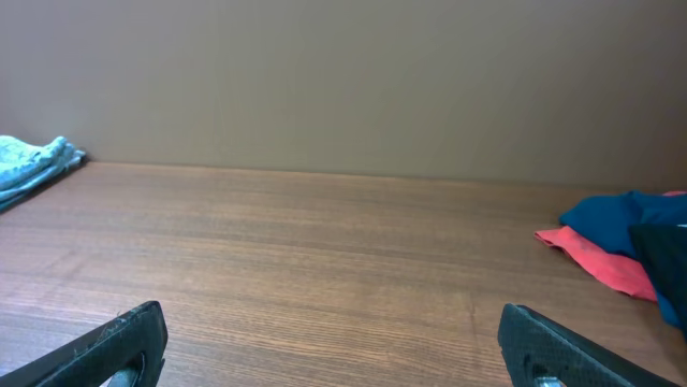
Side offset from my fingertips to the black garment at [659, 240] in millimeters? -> 333 mm to the right
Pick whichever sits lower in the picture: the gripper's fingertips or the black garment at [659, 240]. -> the gripper's fingertips
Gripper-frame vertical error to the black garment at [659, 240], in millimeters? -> 124 mm down
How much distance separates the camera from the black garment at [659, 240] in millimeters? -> about 361 mm
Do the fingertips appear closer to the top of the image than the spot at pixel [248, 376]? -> yes
